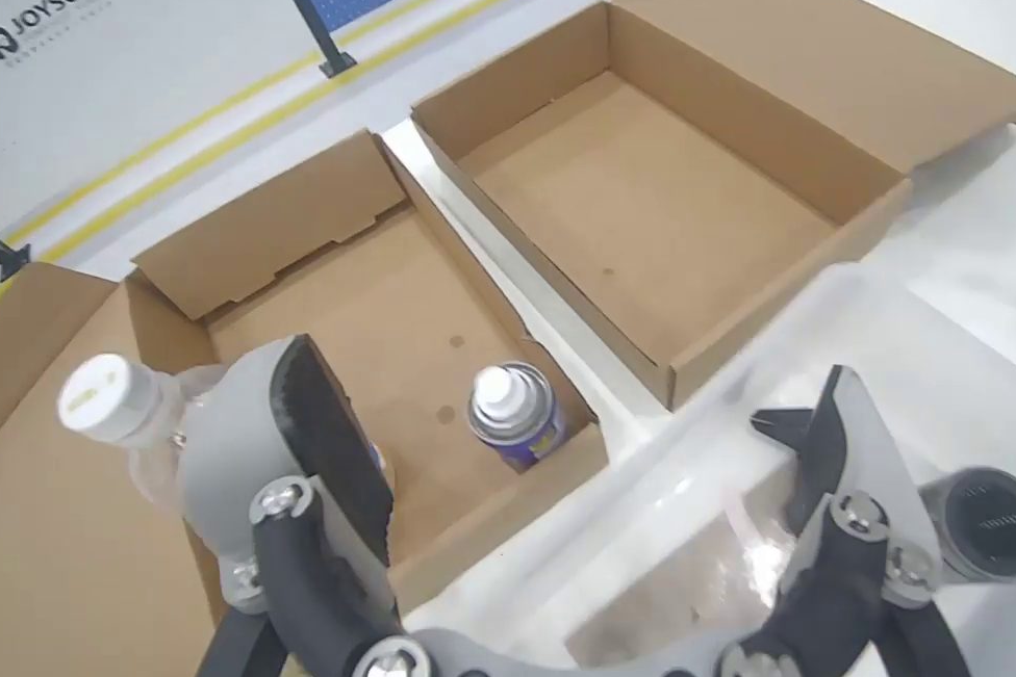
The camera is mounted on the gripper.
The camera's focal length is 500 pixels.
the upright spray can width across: 4.3 centimetres
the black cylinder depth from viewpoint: 21.5 centimetres
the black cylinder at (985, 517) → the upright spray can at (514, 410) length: 21.8 centimetres
